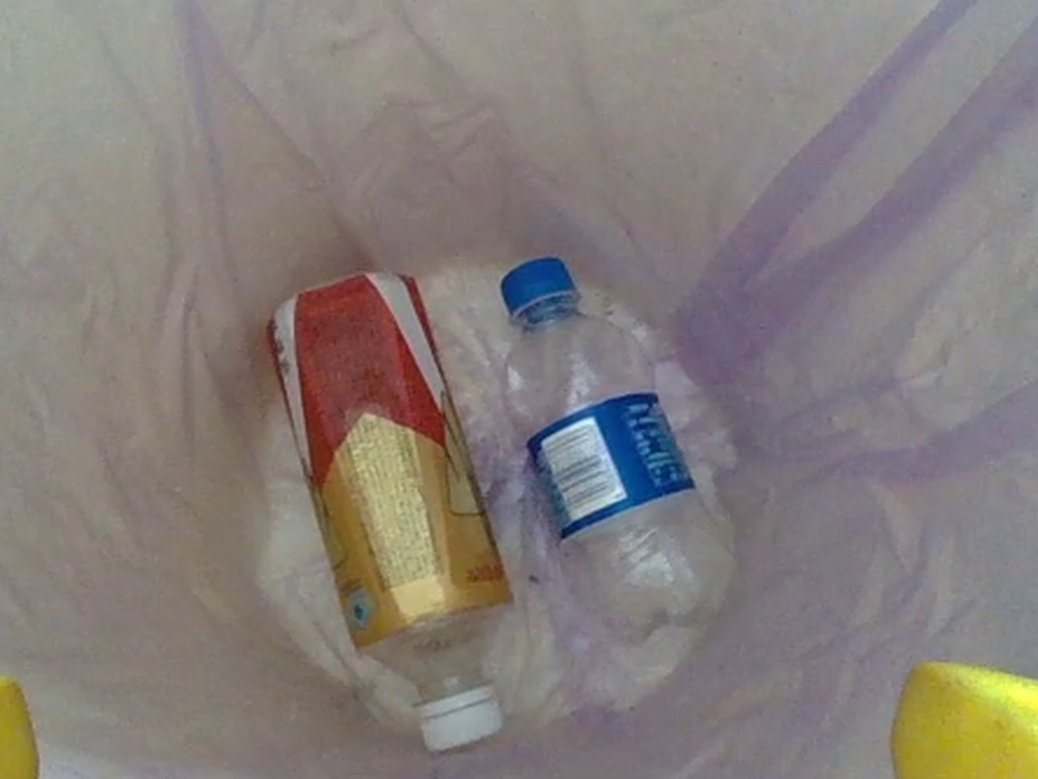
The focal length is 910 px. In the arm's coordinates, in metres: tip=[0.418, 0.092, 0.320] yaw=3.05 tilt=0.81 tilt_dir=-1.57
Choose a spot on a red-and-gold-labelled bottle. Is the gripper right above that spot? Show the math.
Red-and-gold-labelled bottle: at (386, 488)
Going straight down, the gripper lands at: (536, 719)
Offset right in the picture ≈ -0.050 m
Offset up in the picture ≈ 0.081 m
Picture right, in the arm's axes = (cos(yaw), sin(yaw)) = (cos(3.05), sin(3.05)) = (-0.996, 0.091)
Picture up, in the arm's axes = (-sin(yaw), cos(yaw)) = (-0.091, -0.996)
Move = offset right × picture right + offset up × picture up = -0.050 × (-0.996, 0.091) + 0.081 × (-0.091, -0.996) = (0.042, -0.085) m
Goal = tip + move = (0.418, 0.092) + (0.042, -0.085) = (0.460, 0.007) m
Distance to move = √(0.042² + (-0.085)²) = 0.095 m
Lined up (within 0.02 m)? 0.095 ≥ 0.02, so no
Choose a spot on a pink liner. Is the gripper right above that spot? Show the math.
Pink liner: at (59, 278)
Going straight down, the gripper lands at: (536, 719)
Offset right in the picture ≈ -0.124 m
Offset up in the picture ≈ 0.118 m
Picture right, in the arm's axes = (cos(yaw), sin(yaw)) = (cos(3.05), sin(3.05)) = (-0.996, 0.091)
Picture up, in the arm's axes = (-sin(yaw), cos(yaw)) = (-0.091, -0.996)
Move = offset right × picture right + offset up × picture up = -0.124 × (-0.996, 0.091) + 0.118 × (-0.091, -0.996) = (0.113, -0.129) m
Goal = tip + move = (0.418, 0.092) + (0.113, -0.129) = (0.531, -0.037) m
Distance to move = √(0.113² + (-0.129)²) = 0.171 m
Lined up (within 0.02 m)? 0.171 ≥ 0.02, so no
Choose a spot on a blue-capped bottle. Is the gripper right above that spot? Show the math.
Blue-capped bottle: at (616, 476)
Going straight down, the gripper lands at: (536, 719)
Offset right in the picture ≈ 0.036 m
Offset up in the picture ≈ 0.084 m
Picture right, in the arm's axes = (cos(yaw), sin(yaw)) = (cos(3.05), sin(3.05)) = (-0.996, 0.091)
Picture up, in the arm's axes = (-sin(yaw), cos(yaw)) = (-0.091, -0.996)
Move = offset right × picture right + offset up × picture up = 0.036 × (-0.996, 0.091) + 0.084 × (-0.091, -0.996) = (-0.043, -0.080) m
Goal = tip + move = (0.418, 0.092) + (-0.043, -0.080) = (0.375, 0.012) m
Distance to move = √((-0.043)² + (-0.080)²) = 0.091 m
Lined up (within 0.02 m)? 0.091 ≥ 0.02, so no
